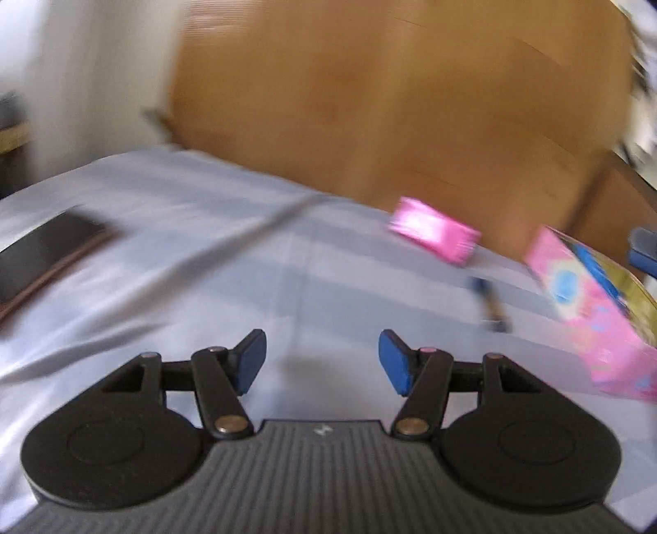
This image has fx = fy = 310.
What is the depth value of the spot at x=181, y=353, in cm?

14.6

What's the range from the camera to the pink foil packet at x=433, y=233, in cm?

35.4

Depth estimate for the wooden headboard at x=390, y=107, please. [cm]

36.9

Please report the distance between the lens and the striped bed sheet at x=173, y=263. [cm]

19.7

For the spot at x=565, y=224 and the spot at x=225, y=260, which is farther from the camera?

spot at x=565, y=224

